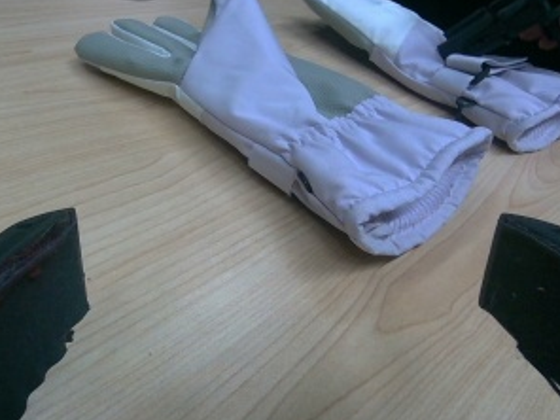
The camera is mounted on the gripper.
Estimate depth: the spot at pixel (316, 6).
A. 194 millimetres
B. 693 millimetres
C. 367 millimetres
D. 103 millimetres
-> C
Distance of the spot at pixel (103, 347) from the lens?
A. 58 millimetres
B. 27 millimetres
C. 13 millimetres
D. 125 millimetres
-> D
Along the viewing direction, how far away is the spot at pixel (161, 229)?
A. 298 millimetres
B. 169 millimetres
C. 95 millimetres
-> B
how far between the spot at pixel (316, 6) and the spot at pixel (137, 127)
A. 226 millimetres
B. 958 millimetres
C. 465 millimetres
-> A
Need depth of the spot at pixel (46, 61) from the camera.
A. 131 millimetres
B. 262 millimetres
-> B
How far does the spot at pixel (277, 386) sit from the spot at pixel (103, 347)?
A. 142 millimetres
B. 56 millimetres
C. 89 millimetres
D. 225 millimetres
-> B
